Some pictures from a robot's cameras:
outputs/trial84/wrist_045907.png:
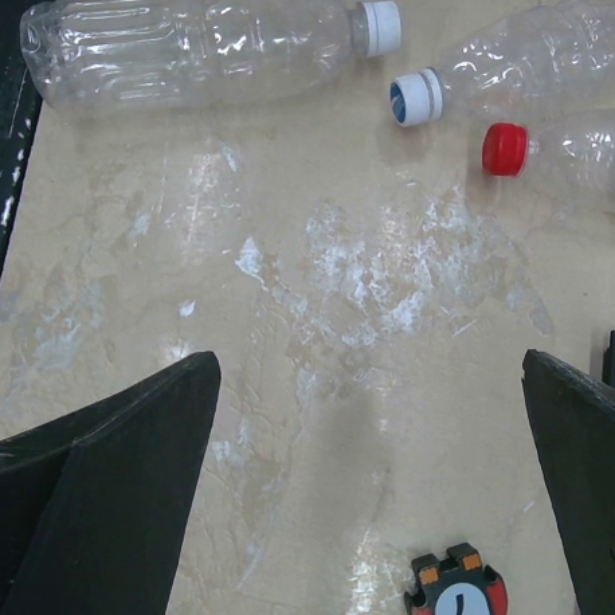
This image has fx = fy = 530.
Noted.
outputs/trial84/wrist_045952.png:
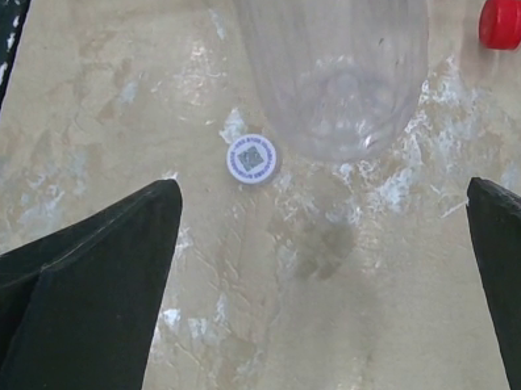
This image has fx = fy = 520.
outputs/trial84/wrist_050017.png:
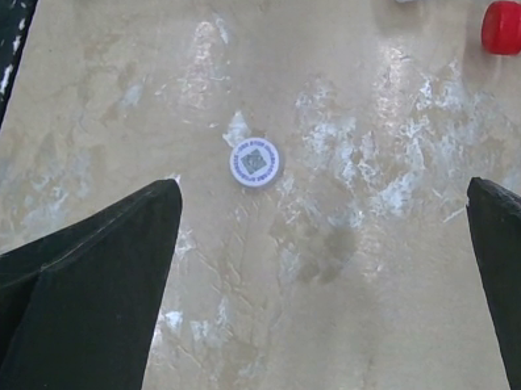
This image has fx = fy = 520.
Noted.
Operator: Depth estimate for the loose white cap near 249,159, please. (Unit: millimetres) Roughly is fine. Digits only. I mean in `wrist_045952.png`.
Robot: 296
